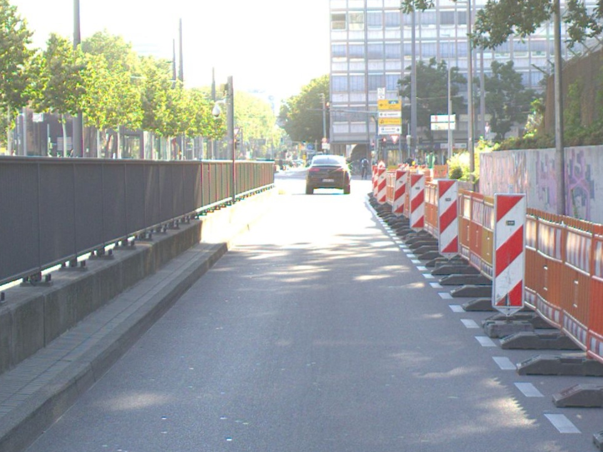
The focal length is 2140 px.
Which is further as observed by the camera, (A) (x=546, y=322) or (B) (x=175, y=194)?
(B) (x=175, y=194)

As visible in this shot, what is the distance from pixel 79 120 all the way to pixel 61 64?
366 inches

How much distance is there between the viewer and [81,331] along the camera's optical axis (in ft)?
55.5

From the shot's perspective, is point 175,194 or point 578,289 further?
point 175,194

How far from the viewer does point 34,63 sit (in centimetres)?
6057

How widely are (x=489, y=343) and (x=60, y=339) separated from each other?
15.8 ft

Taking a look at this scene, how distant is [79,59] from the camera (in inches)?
2765

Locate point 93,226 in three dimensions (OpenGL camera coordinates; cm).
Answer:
(-188, -1, -1944)

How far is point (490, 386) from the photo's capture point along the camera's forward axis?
15477mm

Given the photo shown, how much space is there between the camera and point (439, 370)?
54.4 feet

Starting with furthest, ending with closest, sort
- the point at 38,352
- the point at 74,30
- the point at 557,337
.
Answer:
the point at 74,30 → the point at 557,337 → the point at 38,352

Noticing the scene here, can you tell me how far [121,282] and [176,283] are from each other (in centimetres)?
418

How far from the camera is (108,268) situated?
790 inches

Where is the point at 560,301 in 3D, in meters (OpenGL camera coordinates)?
(2.36, -0.68, -19.47)

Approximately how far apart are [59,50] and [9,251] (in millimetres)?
47417

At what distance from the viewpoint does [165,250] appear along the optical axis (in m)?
25.0

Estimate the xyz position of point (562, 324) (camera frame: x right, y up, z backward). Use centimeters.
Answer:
(245, -93, -2016)

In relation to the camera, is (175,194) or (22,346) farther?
(175,194)

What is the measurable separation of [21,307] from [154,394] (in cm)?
106

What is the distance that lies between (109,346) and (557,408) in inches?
159

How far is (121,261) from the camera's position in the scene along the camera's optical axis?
2158 cm

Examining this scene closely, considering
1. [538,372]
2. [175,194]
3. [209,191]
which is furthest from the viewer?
[209,191]

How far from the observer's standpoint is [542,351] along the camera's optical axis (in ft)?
59.5
